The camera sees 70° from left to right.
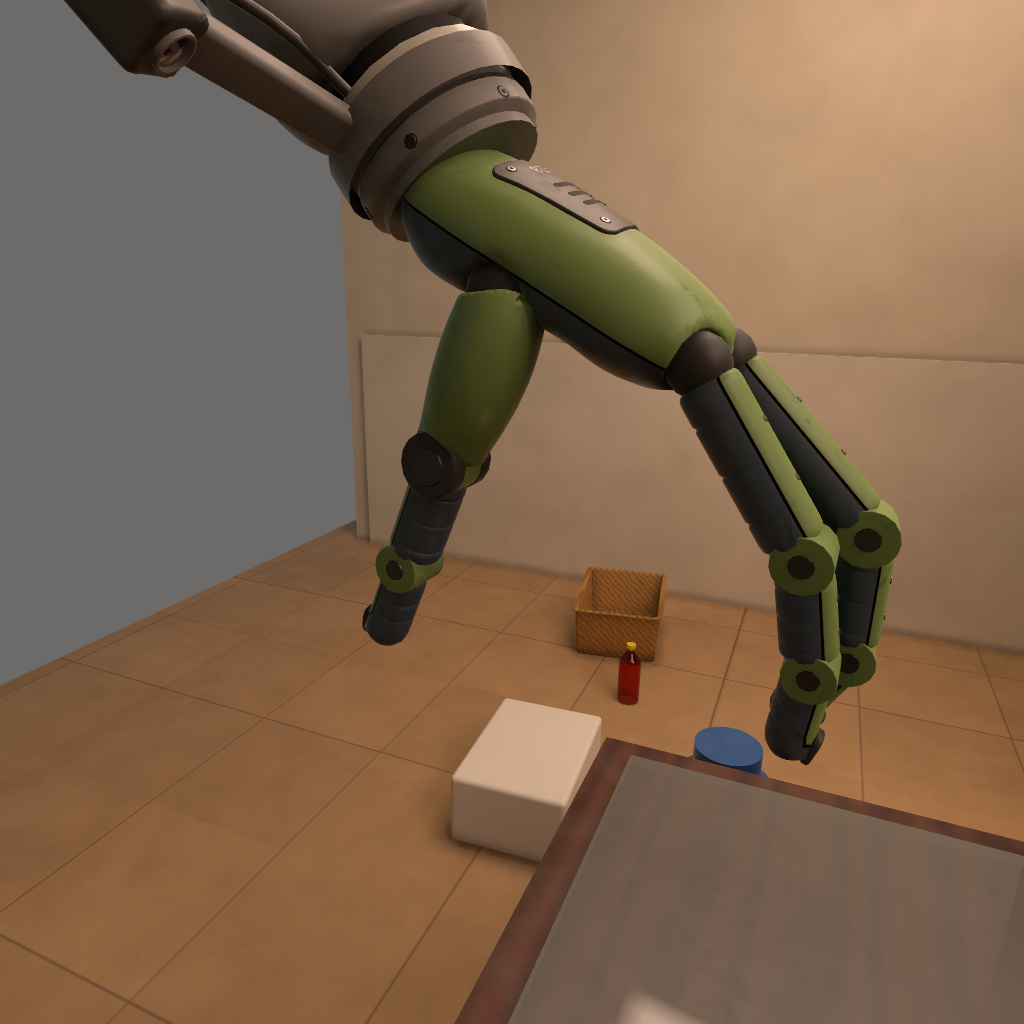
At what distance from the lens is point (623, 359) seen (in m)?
0.187

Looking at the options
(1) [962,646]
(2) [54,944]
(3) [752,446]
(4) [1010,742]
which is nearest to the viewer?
(3) [752,446]

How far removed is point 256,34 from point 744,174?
288.3 cm

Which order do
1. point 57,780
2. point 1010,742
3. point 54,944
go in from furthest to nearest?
point 1010,742, point 57,780, point 54,944

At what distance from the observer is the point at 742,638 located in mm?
2819

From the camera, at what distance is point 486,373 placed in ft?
0.657

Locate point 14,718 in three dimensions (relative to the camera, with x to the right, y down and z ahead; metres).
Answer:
(-1.508, 0.626, 2.230)

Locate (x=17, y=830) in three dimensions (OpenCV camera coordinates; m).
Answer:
(-1.194, 0.769, 1.776)

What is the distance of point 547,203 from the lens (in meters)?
0.195

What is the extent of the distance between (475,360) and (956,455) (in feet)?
9.602

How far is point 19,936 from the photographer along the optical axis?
149.0cm

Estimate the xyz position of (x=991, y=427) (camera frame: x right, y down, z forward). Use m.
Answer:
(1.679, -0.296, 2.575)

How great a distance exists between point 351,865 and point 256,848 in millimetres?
239

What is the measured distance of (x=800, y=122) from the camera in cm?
258.8

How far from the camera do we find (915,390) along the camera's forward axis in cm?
263.8

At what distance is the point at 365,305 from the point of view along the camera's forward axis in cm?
347.1

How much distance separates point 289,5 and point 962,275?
2900mm

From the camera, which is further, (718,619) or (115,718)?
(718,619)

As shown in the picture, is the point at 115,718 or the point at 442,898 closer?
the point at 442,898

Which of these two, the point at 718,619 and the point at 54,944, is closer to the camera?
the point at 54,944

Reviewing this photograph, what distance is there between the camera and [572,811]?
2.519 ft

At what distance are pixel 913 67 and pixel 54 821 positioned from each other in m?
3.364

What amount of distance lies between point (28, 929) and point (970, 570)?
301.6 cm
